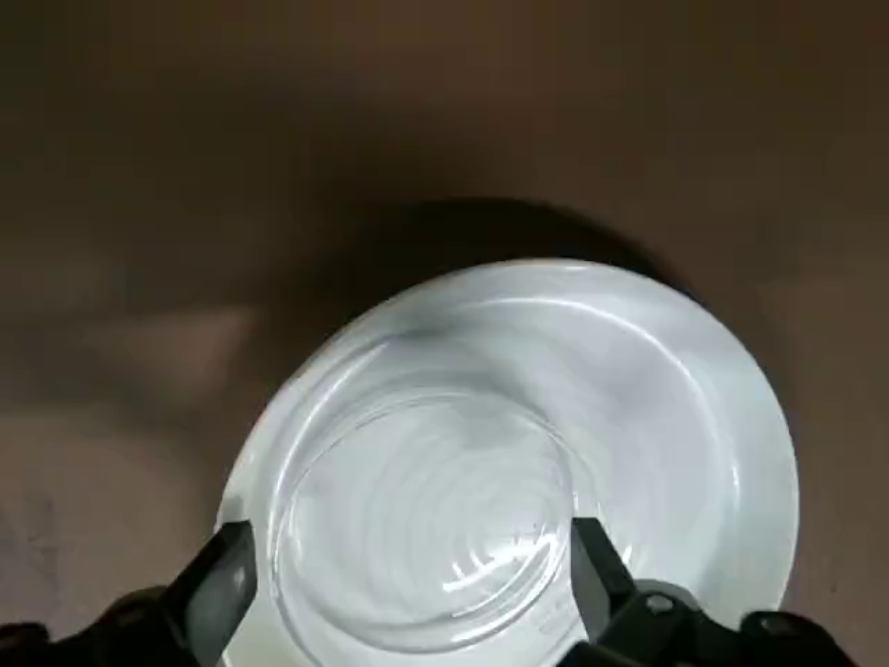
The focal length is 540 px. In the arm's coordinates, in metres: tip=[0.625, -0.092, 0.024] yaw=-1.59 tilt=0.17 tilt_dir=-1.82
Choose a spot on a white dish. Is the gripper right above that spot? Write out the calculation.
White dish: at (593, 375)
Spot straight below the gripper: (412, 502)
Offset right in the image ≈ 0.059 m
Offset up in the image ≈ 0.038 m
Image right, in the arm's axes = (cos(yaw), sin(yaw)) = (cos(-1.59), sin(-1.59)) = (-0.019, -1.000)
Image up, in the arm's axes = (-sin(yaw), cos(yaw)) = (1.000, -0.019)
Move = offset right · image right + offset up · image up = 0.059 · (-0.019, -1.000) + 0.038 · (1.000, -0.019) = (0.037, -0.060) m
New position = tip + move = (0.625, -0.092) + (0.037, -0.060) = (0.662, -0.152) m
Length of the move = √(0.037² + (-0.060)²) = 0.070 m
Lined up (within 0.02 m)? 0.070 ≥ 0.02, so no
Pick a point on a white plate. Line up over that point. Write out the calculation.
White plate: at (661, 409)
Spot straight below the gripper: (412, 502)
Offset right in the image ≈ 0.084 m
Offset up in the image ≈ 0.026 m
Image right, in the arm's axes = (cos(yaw), sin(yaw)) = (cos(-1.59), sin(-1.59)) = (-0.019, -1.000)
Image up, in the arm's axes = (-sin(yaw), cos(yaw)) = (1.000, -0.019)
Move = offset right · image right + offset up · image up = 0.084 · (-0.019, -1.000) + 0.026 · (1.000, -0.019) = (0.024, -0.084) m
New position = tip + move = (0.625, -0.092) + (0.024, -0.084) = (0.649, -0.176) m
Length of the move = √(0.024² + (-0.084)²) = 0.087 m
Lined up to begin with (within 0.02 m)? 0.087 ≥ 0.02, so no
